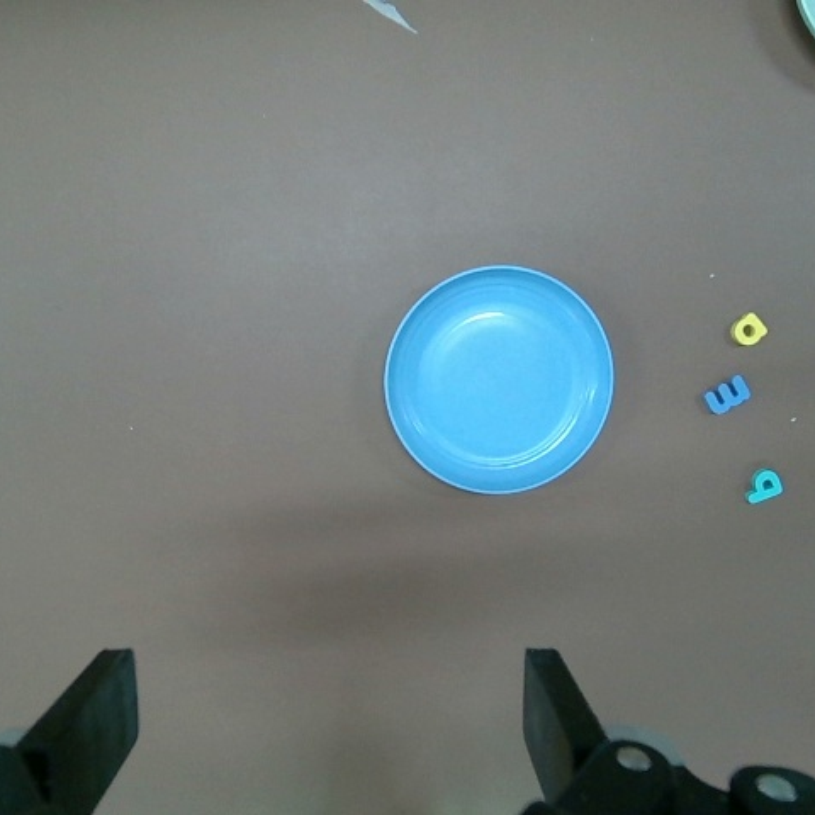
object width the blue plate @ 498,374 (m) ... 0.195
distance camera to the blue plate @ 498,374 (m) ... 0.583
